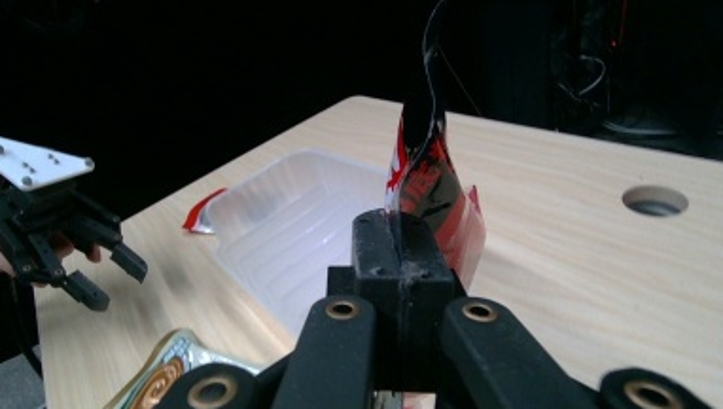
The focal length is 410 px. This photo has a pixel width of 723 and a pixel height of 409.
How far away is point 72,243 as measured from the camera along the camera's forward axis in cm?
40.2

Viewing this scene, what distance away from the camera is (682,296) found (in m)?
0.301

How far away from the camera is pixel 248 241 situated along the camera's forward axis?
38.1cm

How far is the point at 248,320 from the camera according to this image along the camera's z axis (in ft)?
1.247

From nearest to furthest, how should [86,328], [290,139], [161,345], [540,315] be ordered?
[540,315], [161,345], [86,328], [290,139]

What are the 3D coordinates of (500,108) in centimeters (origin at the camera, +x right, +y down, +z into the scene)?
(51.0, -35.1, 153.7)

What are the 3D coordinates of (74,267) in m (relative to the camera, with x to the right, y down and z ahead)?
(-0.382, 0.084, 0.528)

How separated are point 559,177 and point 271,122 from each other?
93.5 cm

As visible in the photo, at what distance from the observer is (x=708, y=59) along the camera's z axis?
1.309m

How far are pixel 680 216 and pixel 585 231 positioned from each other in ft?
0.251

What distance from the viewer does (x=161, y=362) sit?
13.42 inches

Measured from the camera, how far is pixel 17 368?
1291mm

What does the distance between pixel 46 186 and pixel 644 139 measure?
1.806 m

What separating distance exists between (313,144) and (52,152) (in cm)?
37.8

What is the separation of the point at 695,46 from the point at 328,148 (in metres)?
1.389

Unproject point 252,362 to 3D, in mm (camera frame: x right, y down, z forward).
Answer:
(-91, 133, 339)

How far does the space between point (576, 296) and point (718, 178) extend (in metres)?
0.201

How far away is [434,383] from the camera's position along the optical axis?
0.078 meters

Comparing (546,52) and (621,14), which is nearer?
(546,52)

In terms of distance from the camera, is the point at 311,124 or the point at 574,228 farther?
the point at 311,124

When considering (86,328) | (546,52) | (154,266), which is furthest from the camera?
(546,52)

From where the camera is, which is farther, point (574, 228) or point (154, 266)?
point (154, 266)

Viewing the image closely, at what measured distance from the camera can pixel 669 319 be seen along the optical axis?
28.9 centimetres
